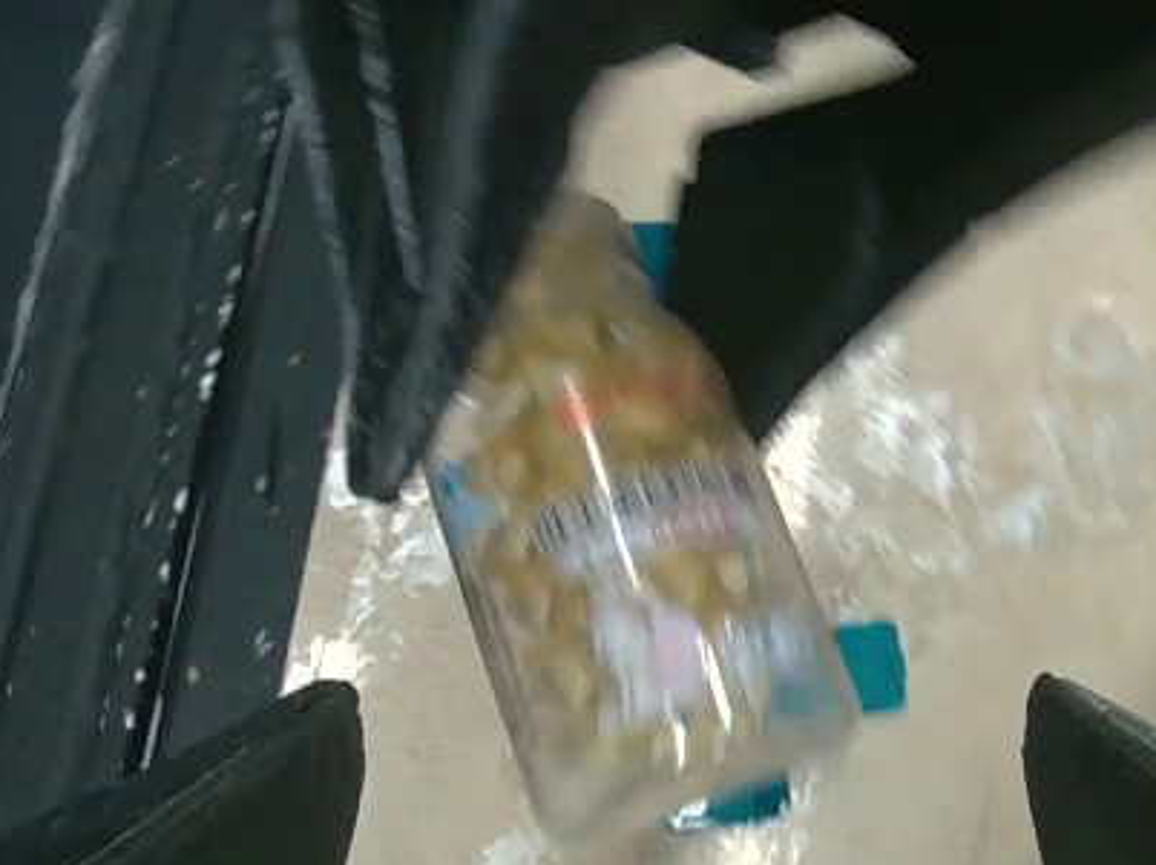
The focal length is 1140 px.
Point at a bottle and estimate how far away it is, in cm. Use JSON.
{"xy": [668, 673], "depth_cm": 14.8}
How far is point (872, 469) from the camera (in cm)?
39.9
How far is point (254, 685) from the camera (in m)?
0.372
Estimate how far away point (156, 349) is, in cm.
37.4
